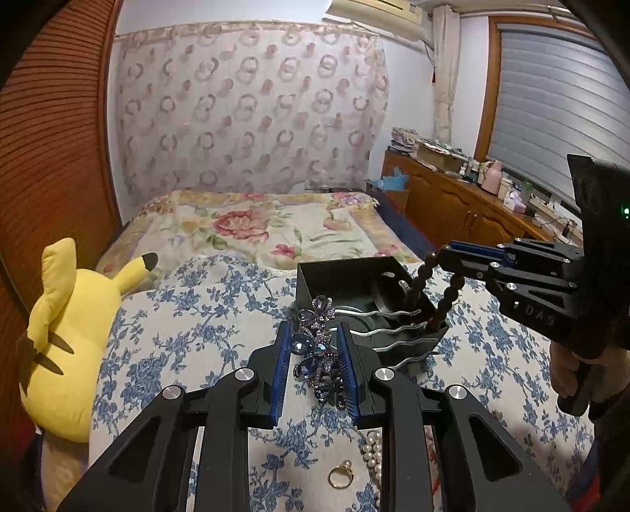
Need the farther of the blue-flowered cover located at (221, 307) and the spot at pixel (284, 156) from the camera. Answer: the spot at pixel (284, 156)
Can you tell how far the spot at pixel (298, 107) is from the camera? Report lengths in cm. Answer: 164.7 cm
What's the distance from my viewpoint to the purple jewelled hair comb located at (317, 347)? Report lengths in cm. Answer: 11.9 cm
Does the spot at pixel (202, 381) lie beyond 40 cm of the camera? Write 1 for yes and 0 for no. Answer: 0
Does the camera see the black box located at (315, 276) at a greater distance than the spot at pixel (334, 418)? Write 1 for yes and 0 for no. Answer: 1
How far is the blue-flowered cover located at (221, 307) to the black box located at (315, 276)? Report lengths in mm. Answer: 123 mm
